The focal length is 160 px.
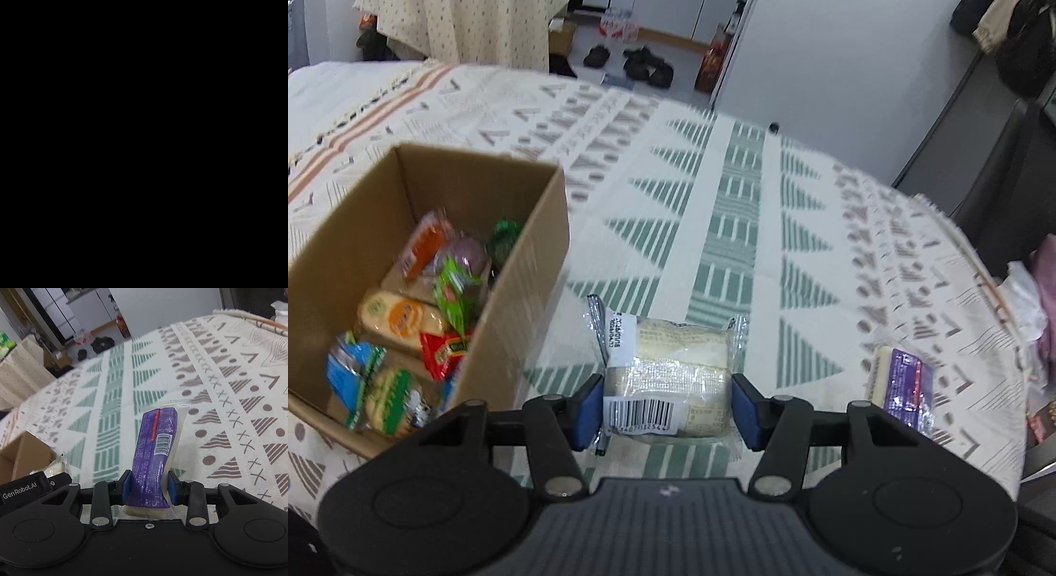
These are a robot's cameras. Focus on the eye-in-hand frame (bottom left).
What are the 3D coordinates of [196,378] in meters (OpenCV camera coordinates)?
(0.103, -0.106, 0.301)

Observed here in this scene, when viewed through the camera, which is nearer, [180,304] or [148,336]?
[148,336]

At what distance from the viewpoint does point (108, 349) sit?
1.653 metres

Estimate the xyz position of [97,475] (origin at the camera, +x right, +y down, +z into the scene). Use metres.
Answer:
(-0.078, 0.073, 0.263)

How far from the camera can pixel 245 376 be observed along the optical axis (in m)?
0.254

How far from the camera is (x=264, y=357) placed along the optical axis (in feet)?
0.830

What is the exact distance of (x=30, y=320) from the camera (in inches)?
79.34

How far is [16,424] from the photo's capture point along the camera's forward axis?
0.587 m

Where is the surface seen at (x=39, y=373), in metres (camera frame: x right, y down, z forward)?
(-0.631, -0.348, 0.806)

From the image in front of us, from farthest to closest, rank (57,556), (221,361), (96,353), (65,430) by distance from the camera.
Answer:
(96,353) > (65,430) > (221,361) > (57,556)

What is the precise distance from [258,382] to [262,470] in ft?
0.534

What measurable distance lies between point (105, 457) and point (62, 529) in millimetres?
235

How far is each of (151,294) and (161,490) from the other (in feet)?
4.887

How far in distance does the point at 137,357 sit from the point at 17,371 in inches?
29.15

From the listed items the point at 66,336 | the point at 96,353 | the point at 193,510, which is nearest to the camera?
the point at 193,510

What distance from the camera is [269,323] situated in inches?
10.69

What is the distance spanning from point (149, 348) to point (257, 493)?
44.2 centimetres

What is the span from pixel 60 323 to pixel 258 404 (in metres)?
3.458

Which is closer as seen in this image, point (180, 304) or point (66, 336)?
point (180, 304)

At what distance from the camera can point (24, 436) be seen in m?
0.258

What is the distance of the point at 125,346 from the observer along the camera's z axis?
0.503 m

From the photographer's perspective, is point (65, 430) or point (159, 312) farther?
point (159, 312)

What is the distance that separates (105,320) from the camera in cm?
211.8
